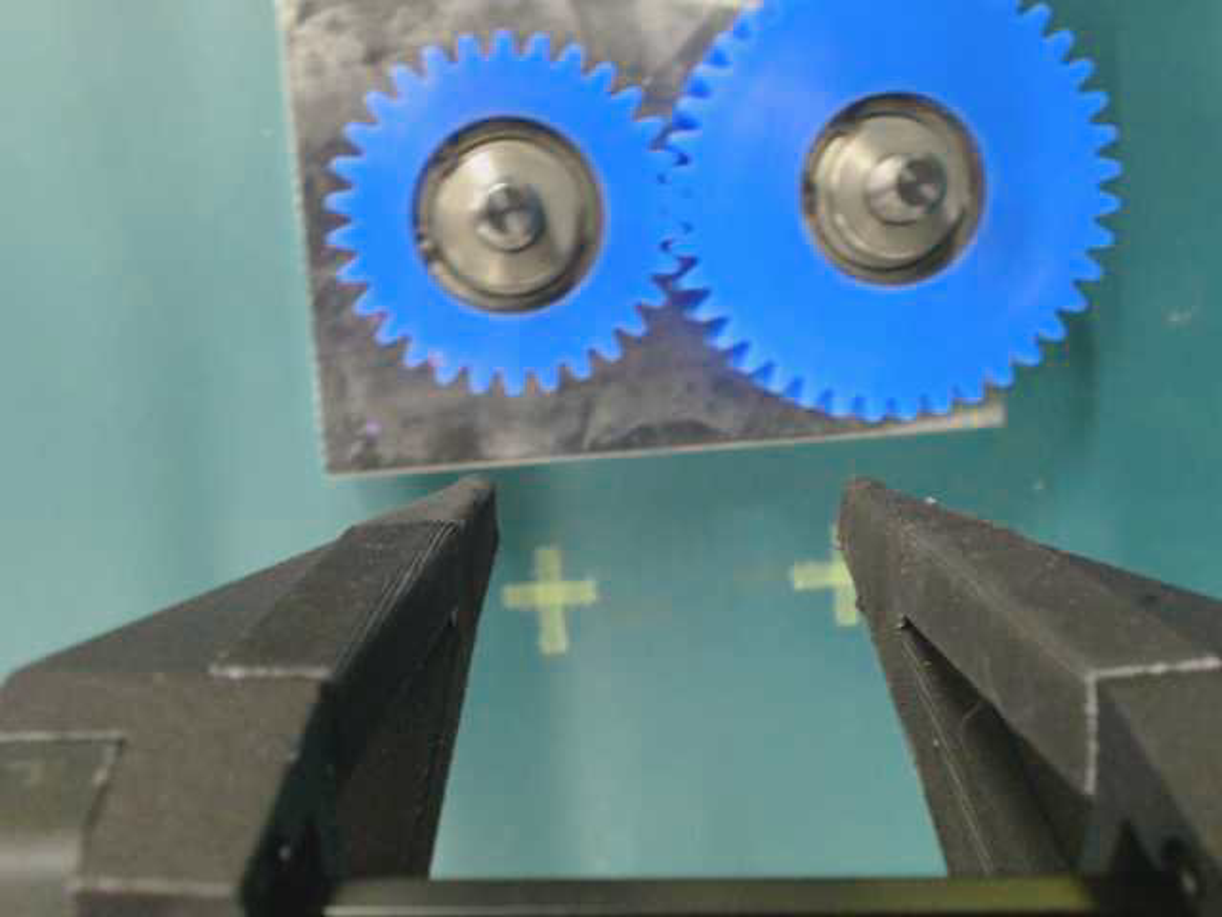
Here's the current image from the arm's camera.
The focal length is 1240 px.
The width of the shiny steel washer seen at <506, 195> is 0.03 m.
